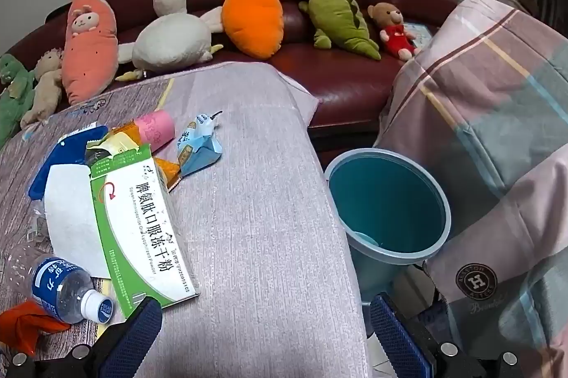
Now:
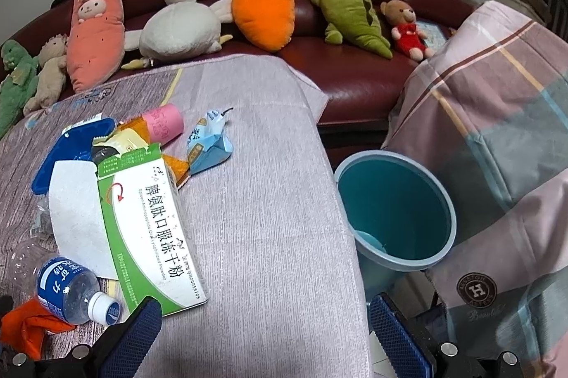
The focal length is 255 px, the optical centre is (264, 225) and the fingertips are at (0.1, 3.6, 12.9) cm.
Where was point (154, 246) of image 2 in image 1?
[144, 241]
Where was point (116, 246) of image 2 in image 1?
[108, 243]
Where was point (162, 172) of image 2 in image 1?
[152, 171]
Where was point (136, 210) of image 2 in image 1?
[127, 208]
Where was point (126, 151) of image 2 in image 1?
[118, 152]
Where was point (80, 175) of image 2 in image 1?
[74, 177]
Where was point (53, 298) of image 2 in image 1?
[47, 296]
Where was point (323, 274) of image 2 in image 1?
[314, 267]
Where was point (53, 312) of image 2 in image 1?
[48, 310]
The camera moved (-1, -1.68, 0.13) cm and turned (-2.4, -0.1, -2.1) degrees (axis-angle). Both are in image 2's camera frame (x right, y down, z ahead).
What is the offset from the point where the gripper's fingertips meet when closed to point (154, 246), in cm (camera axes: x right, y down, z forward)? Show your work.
In image 1: (144, 241)
Lens distortion: small
With the camera's turn undone = (144, 241) rotated by (2.4, 0.1, 2.1) degrees = (144, 226)
Parallax in y = 226 - 246 = -20 px
Pixels from centre = 226 - 225 = 1 px
Depth = (focal length * move down - pixels from centre * move ahead) / parallax = (255 * (-1.68) - 1 * 0.13) / (-20) = (-428.4 - 0.13) / (-20) = -428.53 / (-20) = 21.4 cm
Right of the camera ~ -10.0 cm
Down from the camera ~ 1.9 cm
From the fingertips = (right, down, depth) - fingertips = (-10.0, 1.9, 21.4) - (0.1, 3.6, 12.9) = (-10.1, -1.7, 8.5) cm
Between the fingers? no
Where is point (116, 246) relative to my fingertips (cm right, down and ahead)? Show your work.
In image 1: (108, 243)
Lens distortion: too large to triangulate
Depth ~ 20.1 cm
Right of the camera ~ -13.4 cm
Down from the camera ~ 1.9 cm
From the fingertips = (right, down, depth) - fingertips = (-13.4, 1.9, 20.1) - (0.1, 3.6, 12.9) = (-13.5, -1.7, 7.2) cm
Between the fingers? no
